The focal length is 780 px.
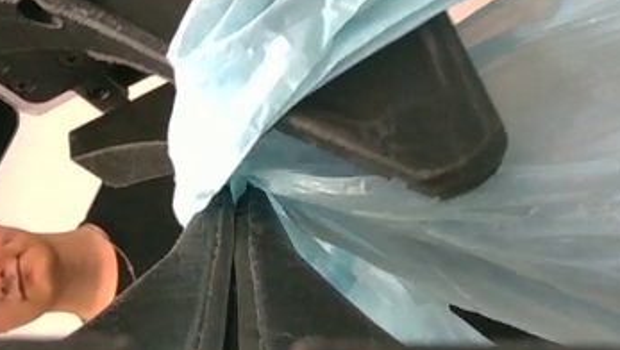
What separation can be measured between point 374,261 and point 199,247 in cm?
4.1

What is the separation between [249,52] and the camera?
121 millimetres

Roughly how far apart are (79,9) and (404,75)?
58 mm

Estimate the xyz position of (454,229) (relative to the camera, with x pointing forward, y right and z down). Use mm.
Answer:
(143, 26, 9)

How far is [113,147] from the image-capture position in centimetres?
19.4

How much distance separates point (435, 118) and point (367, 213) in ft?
0.09

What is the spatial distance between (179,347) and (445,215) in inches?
3.08

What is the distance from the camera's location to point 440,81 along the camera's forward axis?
0.376ft

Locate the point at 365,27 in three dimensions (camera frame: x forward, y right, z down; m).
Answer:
(0.117, 0.008, -0.023)

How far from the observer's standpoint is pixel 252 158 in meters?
0.14

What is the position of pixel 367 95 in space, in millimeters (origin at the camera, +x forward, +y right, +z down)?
(117, 8, -12)

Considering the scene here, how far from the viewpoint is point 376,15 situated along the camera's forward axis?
0.12 metres

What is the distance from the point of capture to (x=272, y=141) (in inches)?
5.31

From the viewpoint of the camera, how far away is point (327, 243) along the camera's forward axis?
0.14 metres

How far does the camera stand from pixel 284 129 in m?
0.12

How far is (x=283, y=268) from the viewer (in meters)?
0.10
